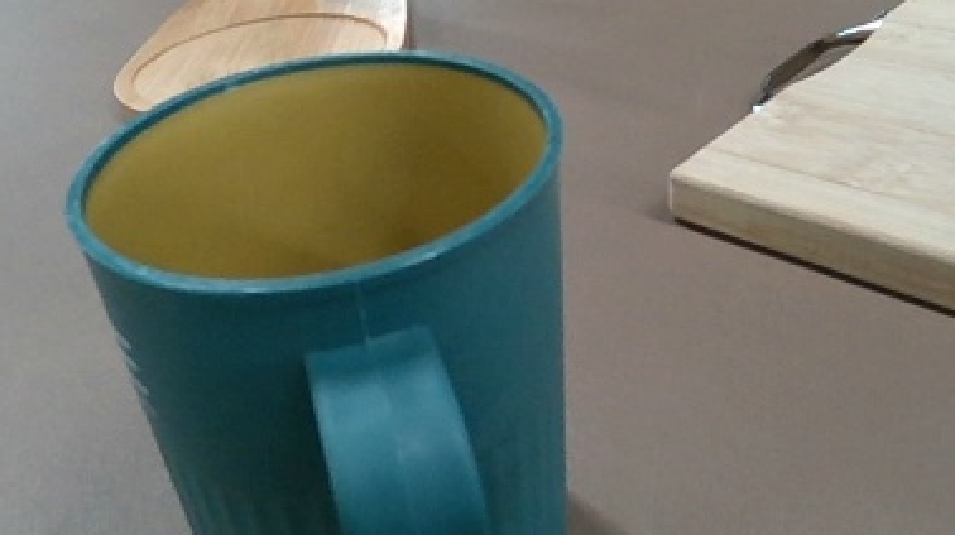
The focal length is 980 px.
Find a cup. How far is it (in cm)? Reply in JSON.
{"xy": [324, 243], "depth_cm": 21.3}
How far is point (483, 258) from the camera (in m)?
0.137
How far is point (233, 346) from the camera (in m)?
0.134
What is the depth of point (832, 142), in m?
0.309
